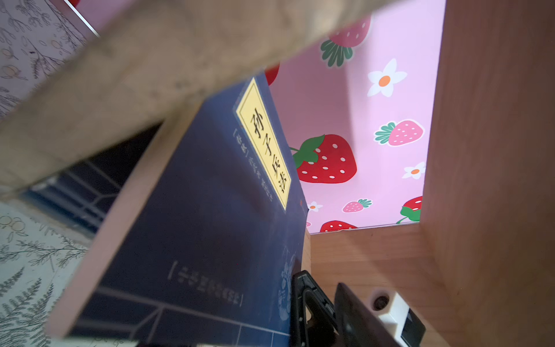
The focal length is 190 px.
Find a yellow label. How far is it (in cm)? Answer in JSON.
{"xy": [251, 110], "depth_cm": 12.9}
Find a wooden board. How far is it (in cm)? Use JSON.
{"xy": [380, 257], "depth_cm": 34.3}
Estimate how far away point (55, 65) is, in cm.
25.2
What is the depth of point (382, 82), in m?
0.351
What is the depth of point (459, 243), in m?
0.218
